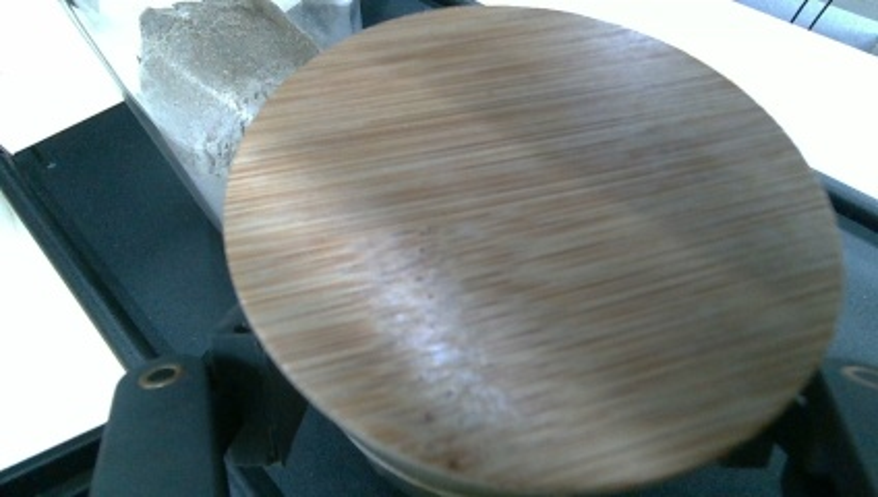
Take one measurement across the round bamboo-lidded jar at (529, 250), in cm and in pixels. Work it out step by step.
Real span ≈ 5.9 cm
Endpoints: (226, 250), (839, 250)
Span in the image = 839 − 226 = 613 px
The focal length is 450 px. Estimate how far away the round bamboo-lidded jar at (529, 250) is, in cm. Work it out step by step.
Depth = focal length × real span / span in the image = 450 × 5.9 / 613 = 4.3 cm
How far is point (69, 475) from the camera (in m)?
0.111
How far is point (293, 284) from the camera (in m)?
0.041
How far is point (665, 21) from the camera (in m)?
0.249
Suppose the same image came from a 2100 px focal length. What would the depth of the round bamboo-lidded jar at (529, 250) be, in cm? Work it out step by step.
Depth = focal length × real span / span in the image = 2100 × 5.9 / 613 = 20.2 cm
